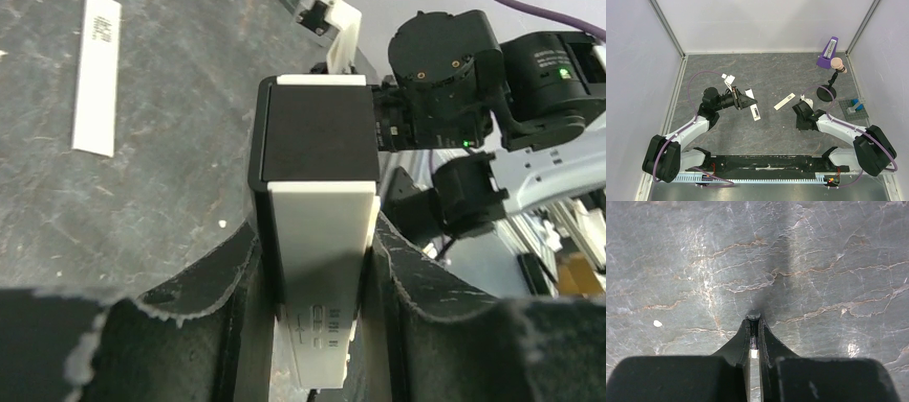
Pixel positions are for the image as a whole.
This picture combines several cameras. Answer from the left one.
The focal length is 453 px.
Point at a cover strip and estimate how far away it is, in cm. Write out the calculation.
Location: (98, 72)
Edges: (77, 71), (117, 74)
Size in the image = √((117 - 77)² + (74 - 71)²) = 40 px
Actual size ≈ 3.0 cm
Distance = focal length · actual size / size in the image = 453 · 3.0 / 40 = 34.0 cm
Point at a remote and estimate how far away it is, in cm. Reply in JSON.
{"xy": [315, 146], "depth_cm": 8.2}
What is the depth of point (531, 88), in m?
0.325
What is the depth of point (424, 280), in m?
0.082
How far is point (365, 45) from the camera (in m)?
0.790
